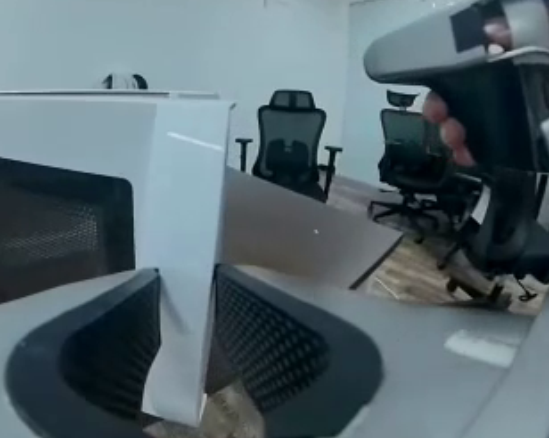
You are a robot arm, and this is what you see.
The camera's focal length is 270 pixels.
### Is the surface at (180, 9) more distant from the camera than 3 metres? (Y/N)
N

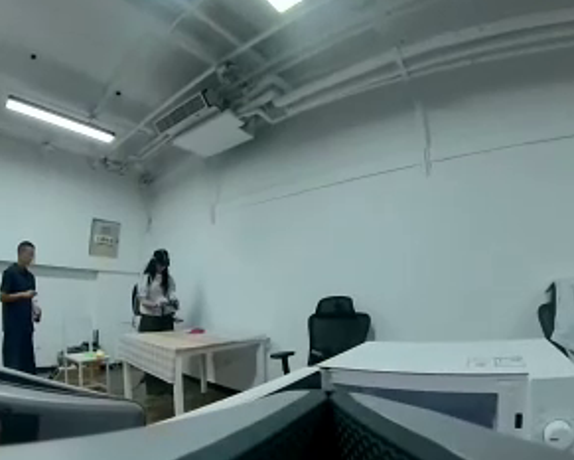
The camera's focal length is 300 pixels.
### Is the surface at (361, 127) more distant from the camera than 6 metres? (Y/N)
N

